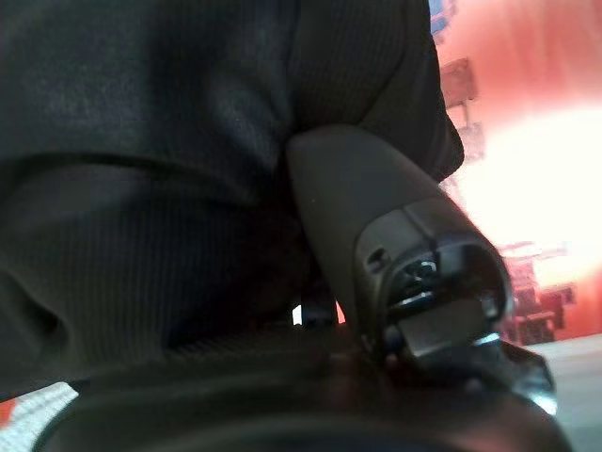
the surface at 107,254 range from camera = 68 mm
